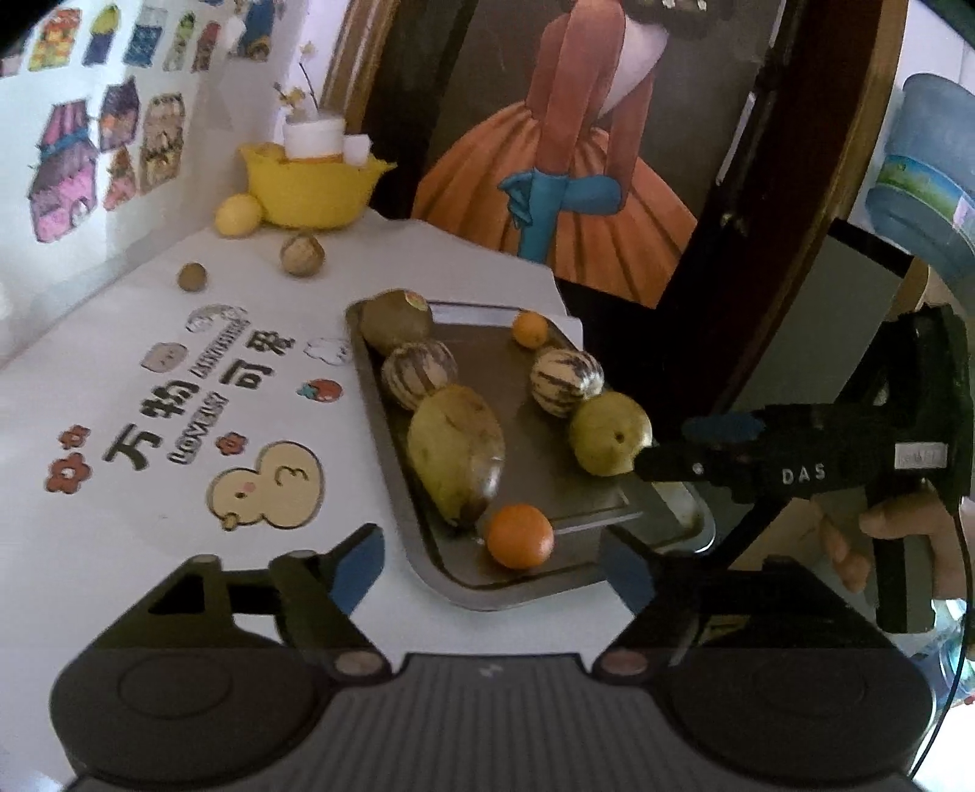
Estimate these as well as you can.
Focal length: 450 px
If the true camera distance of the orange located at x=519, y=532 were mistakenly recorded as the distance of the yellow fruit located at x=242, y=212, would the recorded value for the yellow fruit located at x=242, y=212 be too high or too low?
Too low
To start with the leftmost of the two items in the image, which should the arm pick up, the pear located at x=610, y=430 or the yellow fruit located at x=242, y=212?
The yellow fruit
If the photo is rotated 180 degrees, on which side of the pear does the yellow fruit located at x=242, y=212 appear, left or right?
Right
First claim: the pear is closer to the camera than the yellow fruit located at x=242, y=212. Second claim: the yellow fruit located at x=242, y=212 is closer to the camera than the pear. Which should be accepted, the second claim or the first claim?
The first claim
